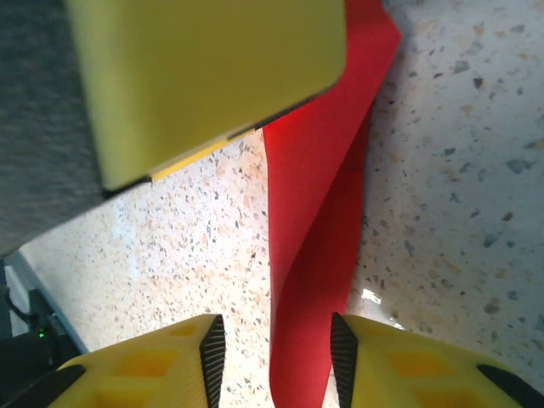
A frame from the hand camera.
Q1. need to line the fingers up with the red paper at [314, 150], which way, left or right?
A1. right

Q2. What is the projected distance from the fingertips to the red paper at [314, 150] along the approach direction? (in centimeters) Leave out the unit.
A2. 3.2

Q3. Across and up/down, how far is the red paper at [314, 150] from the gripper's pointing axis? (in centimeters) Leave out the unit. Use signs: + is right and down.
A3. [1.1, -4.2]

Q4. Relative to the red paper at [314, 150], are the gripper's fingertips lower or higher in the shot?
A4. lower

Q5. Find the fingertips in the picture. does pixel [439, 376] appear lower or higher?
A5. lower

